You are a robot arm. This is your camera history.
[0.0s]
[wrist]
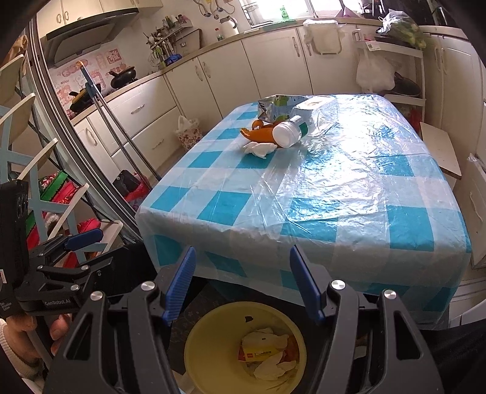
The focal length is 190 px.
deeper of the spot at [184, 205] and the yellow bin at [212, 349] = yellow bin at [212, 349]
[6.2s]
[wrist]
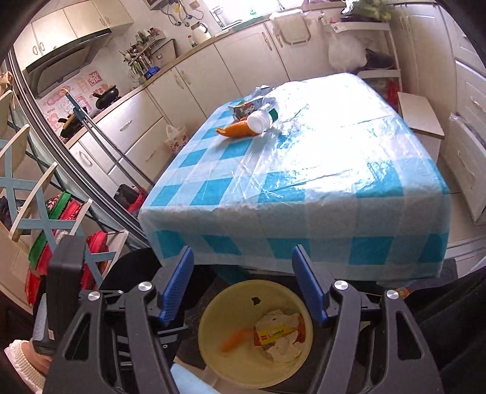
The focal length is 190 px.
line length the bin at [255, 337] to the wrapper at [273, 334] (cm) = 5.4
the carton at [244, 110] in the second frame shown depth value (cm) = 41.6
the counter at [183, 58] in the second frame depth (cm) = 101.4
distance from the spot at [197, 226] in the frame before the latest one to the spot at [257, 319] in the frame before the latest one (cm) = 30.3
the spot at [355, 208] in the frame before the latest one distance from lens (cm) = 17.4
